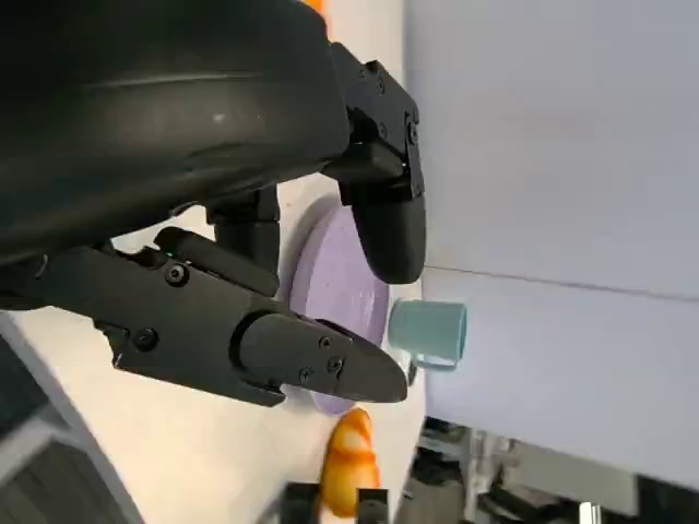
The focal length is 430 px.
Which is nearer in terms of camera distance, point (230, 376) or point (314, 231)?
point (230, 376)

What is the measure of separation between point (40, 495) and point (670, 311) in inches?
47.10

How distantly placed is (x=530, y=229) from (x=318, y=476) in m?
0.42

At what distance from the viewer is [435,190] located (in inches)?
25.19

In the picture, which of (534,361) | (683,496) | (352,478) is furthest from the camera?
(683,496)

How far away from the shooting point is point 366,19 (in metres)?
0.43

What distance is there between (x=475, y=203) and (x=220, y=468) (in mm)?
488

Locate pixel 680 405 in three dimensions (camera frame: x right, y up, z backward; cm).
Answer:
(48.0, -21.0, -62.7)

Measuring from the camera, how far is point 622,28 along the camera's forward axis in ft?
1.46

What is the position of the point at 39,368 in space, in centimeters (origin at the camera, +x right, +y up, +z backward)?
(-12.0, -4.0, -16.2)

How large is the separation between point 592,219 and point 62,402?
0.58 metres

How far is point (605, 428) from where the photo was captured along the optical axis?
70.9cm

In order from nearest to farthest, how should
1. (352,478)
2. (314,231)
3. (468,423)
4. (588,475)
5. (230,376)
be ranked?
1. (230,376)
2. (314,231)
3. (352,478)
4. (468,423)
5. (588,475)

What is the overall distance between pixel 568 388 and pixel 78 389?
721mm

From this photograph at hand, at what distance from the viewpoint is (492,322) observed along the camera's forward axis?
0.71 meters

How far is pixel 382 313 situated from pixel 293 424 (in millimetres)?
171

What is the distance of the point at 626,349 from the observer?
2.041 feet

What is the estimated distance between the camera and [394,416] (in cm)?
66.8

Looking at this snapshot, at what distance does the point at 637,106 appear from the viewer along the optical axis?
0.47 meters

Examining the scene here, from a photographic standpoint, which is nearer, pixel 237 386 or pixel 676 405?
pixel 237 386

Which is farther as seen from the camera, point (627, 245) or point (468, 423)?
point (468, 423)

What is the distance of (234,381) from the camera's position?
88 mm

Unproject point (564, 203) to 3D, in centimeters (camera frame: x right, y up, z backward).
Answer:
(27.3, 7.9, -56.1)
